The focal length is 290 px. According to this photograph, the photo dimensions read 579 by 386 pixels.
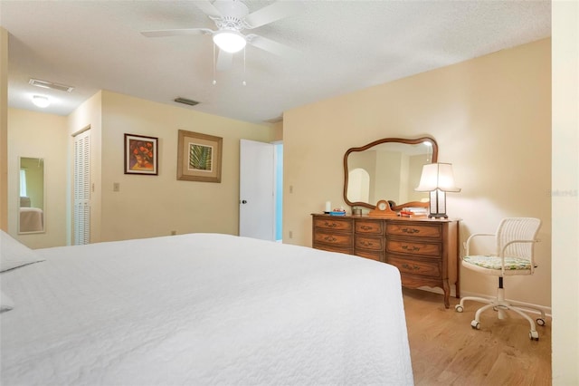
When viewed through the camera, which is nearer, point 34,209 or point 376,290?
point 376,290

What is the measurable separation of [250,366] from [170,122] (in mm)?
4460

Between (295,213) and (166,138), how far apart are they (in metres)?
2.34

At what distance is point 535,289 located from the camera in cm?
252

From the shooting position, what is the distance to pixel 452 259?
9.18ft

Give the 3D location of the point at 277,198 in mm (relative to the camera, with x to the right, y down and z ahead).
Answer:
(-263, 127, 6188)

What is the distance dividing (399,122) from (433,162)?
65cm

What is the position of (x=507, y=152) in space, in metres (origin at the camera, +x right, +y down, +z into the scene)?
(2.05, -0.38, 2.69)

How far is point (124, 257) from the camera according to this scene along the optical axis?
1.45 metres

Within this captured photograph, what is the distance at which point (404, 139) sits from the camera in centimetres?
333

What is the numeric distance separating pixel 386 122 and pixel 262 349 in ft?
10.9

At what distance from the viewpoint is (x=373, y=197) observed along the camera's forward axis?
3.58 meters

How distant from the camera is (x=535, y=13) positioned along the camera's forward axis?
2172 millimetres

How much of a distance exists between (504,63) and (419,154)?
1.10 metres

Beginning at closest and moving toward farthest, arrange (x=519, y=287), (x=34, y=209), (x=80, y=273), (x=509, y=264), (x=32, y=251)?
1. (x=80, y=273)
2. (x=32, y=251)
3. (x=509, y=264)
4. (x=519, y=287)
5. (x=34, y=209)

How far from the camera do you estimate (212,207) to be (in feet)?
16.4

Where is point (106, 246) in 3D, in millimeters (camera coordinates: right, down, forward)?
(-1129, 326, 1769)

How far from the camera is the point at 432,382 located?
1.53m

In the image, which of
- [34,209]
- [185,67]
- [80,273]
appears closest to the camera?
[80,273]

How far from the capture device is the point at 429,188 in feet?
9.45

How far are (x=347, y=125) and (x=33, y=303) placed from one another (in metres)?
3.70

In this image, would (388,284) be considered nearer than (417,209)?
Yes

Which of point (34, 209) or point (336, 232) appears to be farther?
point (34, 209)
